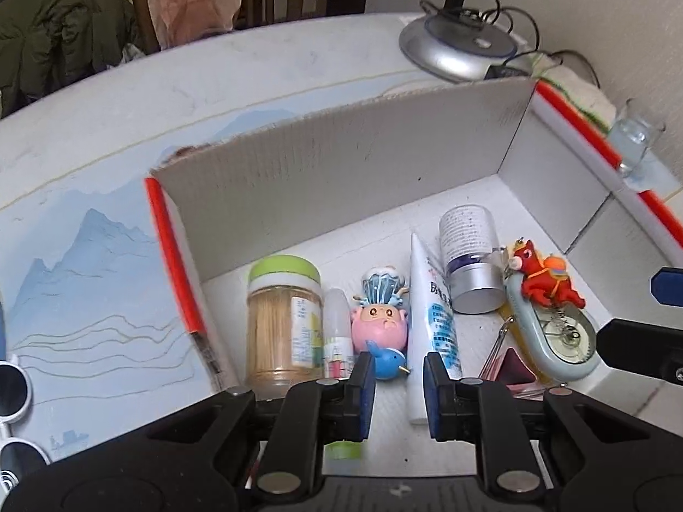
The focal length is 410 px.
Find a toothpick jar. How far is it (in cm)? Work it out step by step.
Position in the image: (282, 316)
Opposite edges: (246, 326), (322, 327)
Size in the image = √((322 - 246)² + (327 - 326)²) = 76 px
Physical size ≈ 4.4 cm
Depth = focal length · physical size / size in the image = 410 · 4.4 / 76 = 23.7 cm
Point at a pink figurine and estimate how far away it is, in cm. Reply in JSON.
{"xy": [383, 321], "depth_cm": 24.2}
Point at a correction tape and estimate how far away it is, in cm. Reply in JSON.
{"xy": [559, 338], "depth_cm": 23.7}
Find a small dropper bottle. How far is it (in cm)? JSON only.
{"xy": [337, 332], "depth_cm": 23.7}
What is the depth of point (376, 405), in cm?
24.3
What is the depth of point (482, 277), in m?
0.262
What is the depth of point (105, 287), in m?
0.249
